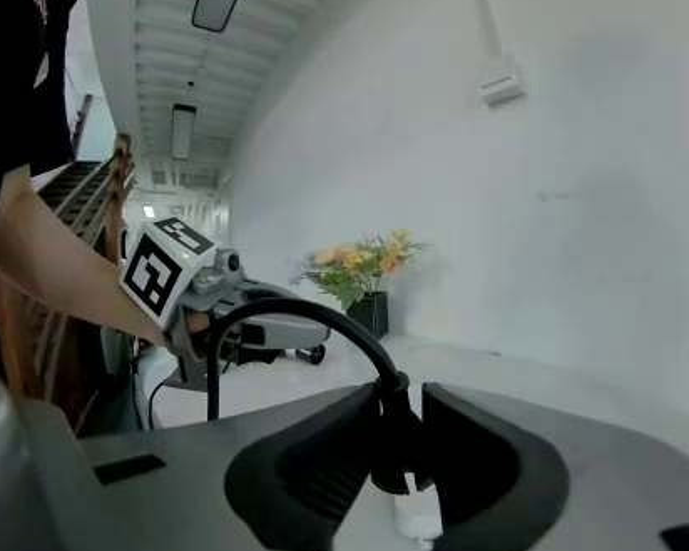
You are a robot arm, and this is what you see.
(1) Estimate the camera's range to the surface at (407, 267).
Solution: around 67.4 cm
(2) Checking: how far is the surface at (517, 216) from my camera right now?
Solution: around 40.8 cm
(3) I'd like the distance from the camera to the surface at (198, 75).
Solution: around 183.9 cm
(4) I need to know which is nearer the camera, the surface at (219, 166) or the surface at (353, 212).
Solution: the surface at (353, 212)
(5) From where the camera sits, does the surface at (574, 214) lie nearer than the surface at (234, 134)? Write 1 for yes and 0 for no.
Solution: 1
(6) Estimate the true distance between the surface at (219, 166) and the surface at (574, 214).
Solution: around 419.8 cm
